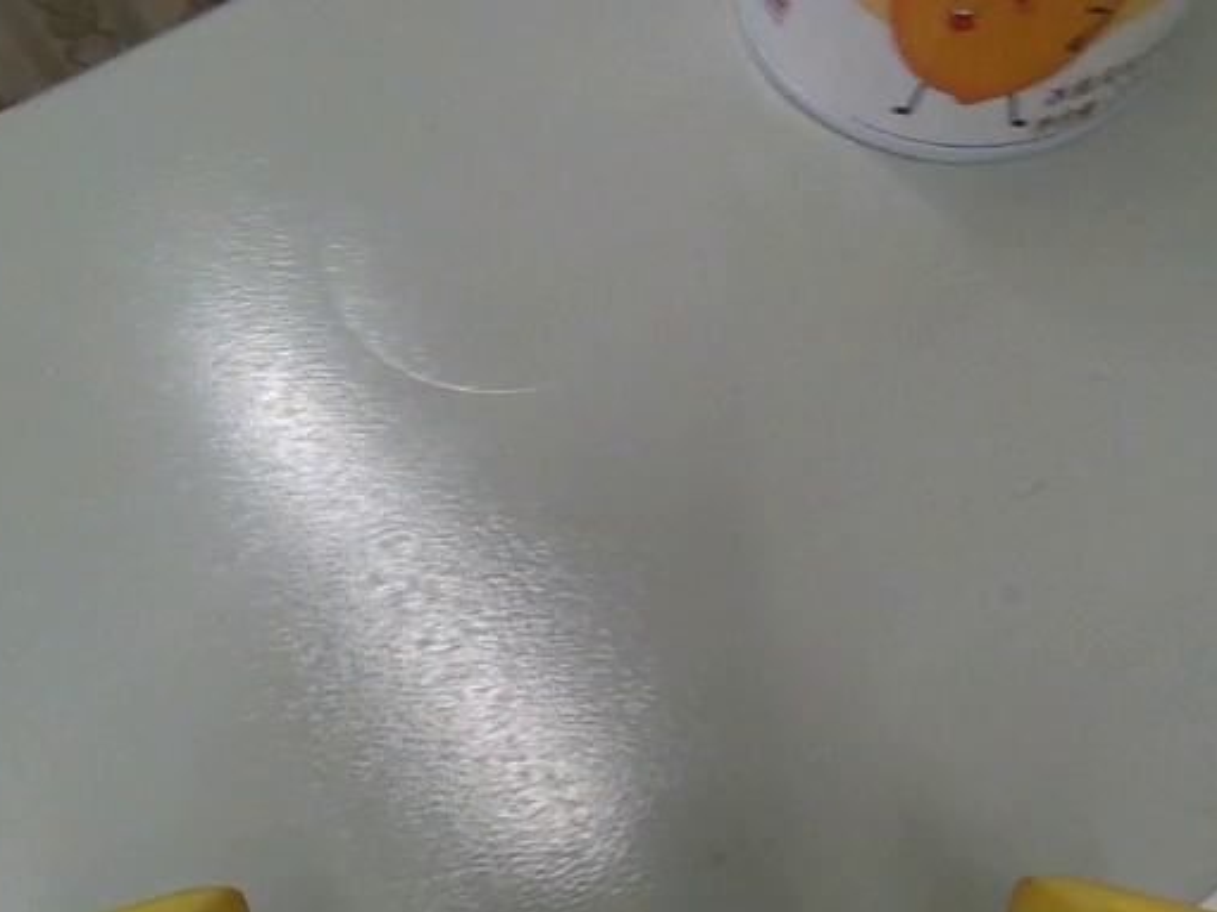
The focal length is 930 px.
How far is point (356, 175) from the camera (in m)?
0.156
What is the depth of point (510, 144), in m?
0.157
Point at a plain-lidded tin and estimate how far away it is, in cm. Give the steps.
Location: (958, 82)
Edges: (775, 80), (1139, 80)
Size in pixels = 1139 - 775 = 364 px
Physical size ≈ 5.8 cm
Distance from the camera = focal length · physical size / size in pixels = 930 · 5.8 / 364 = 14.8 cm
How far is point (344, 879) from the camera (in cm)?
12.2
